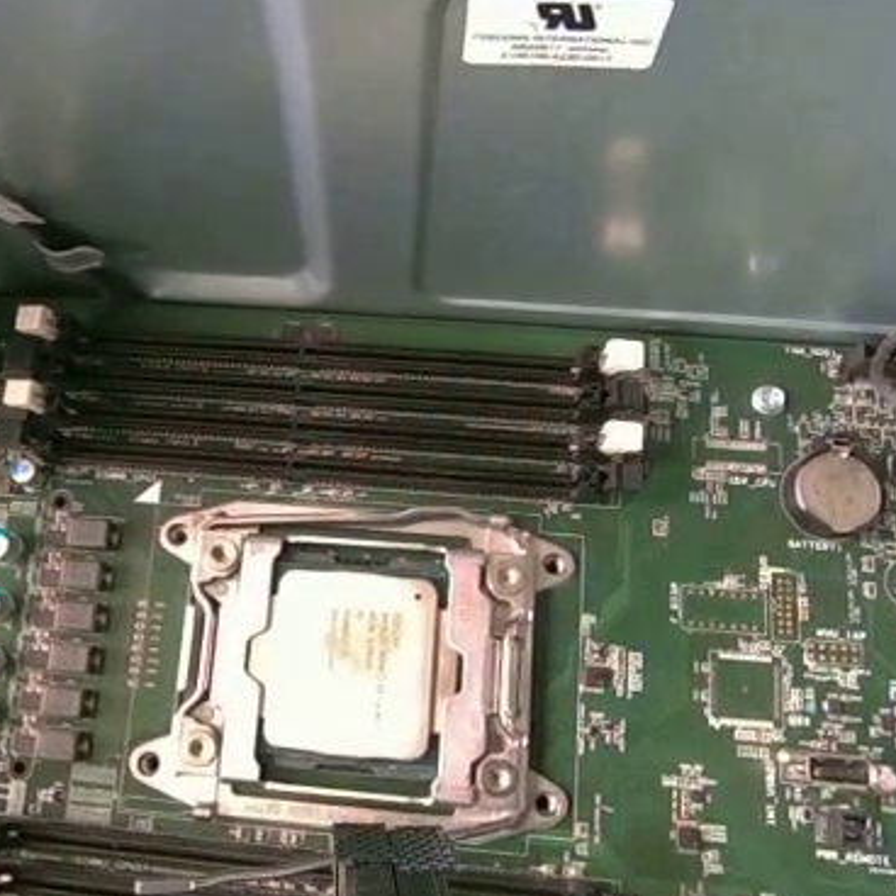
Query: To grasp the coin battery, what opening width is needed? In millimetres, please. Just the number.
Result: 24
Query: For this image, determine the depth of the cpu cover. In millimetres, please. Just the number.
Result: 229
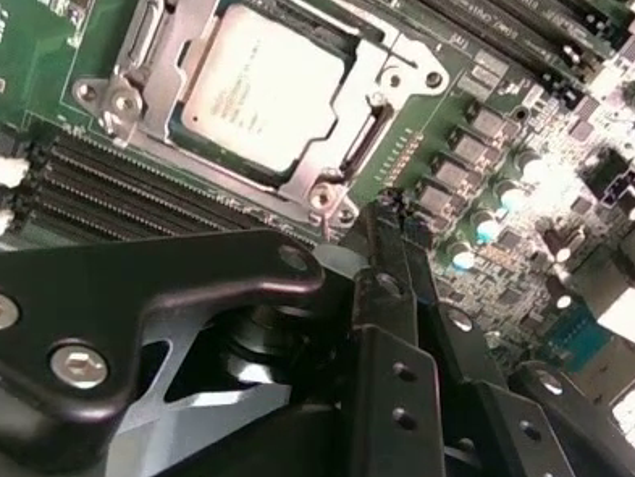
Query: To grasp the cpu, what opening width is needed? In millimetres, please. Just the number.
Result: 43
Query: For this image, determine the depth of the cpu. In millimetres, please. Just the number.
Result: 191
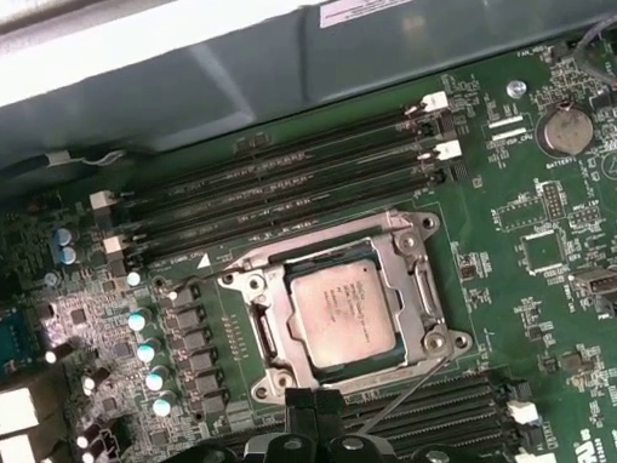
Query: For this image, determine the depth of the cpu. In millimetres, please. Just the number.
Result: 210
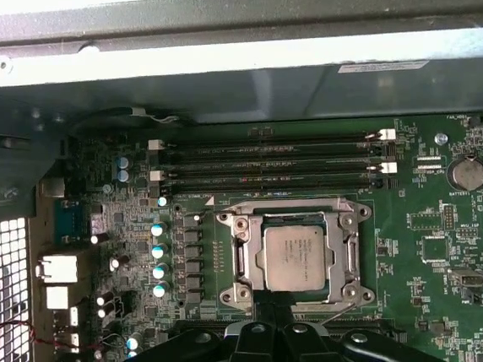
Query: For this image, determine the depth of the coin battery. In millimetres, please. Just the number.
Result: 211
